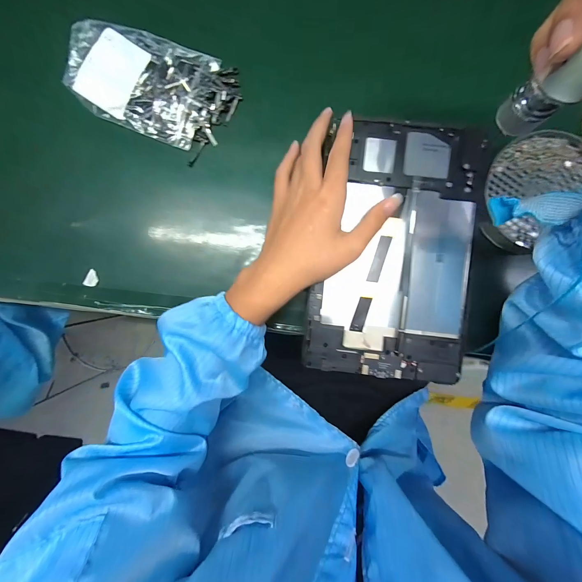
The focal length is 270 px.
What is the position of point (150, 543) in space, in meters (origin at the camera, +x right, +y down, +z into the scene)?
(-0.102, 0.183, 0.195)

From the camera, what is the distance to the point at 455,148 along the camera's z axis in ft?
0.841

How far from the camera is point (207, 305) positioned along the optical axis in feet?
0.810

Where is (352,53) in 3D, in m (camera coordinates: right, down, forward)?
(0.099, -0.385, 0.437)

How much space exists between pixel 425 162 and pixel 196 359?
27.9 centimetres

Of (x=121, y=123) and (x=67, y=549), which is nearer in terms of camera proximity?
(x=67, y=549)

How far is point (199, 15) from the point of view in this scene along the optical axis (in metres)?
0.358

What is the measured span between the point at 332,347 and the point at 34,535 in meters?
0.260

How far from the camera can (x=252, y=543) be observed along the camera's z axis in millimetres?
195

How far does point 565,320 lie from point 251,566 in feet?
0.901

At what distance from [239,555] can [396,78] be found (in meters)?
0.589

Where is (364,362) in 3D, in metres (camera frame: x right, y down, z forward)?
(0.071, 0.069, 0.259)

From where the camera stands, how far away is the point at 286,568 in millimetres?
184

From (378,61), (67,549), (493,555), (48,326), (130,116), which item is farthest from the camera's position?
(48,326)

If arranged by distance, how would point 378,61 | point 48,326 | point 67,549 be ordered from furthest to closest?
point 48,326 > point 378,61 > point 67,549

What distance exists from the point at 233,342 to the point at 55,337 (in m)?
0.628

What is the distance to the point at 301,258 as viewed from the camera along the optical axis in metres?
0.231

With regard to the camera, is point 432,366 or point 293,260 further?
point 432,366

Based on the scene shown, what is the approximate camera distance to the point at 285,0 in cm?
39.5

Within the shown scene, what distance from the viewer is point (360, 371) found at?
0.850ft

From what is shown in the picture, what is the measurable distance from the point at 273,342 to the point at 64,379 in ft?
3.750

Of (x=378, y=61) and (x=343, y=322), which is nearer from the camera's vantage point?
(x=343, y=322)

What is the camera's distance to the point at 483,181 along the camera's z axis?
0.257 m
